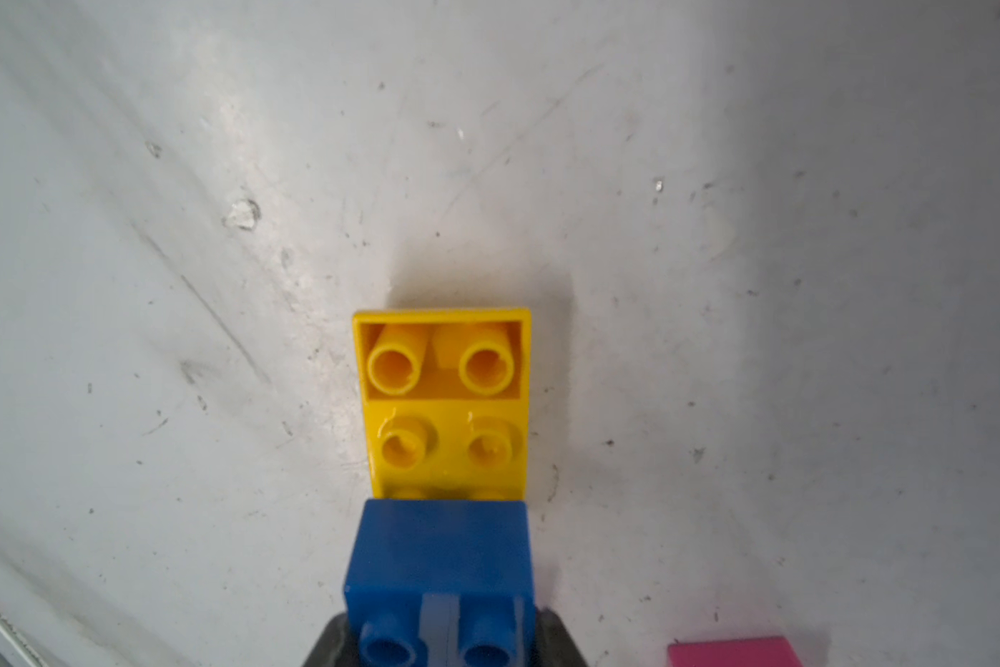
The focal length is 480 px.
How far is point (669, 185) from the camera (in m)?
0.09
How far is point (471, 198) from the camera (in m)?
0.09
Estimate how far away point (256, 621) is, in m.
0.15
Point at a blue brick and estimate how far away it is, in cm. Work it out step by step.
Position in the image: (439, 575)
Edges: (347, 611), (535, 614)
Apparent size = sqrt((535 - 347)**2 + (614 - 611)**2) = 188 px
Real size ~ 3.2 cm
Distance from the camera = focal length * real size / apparent size = 480 * 3.2 / 188 = 8.2 cm
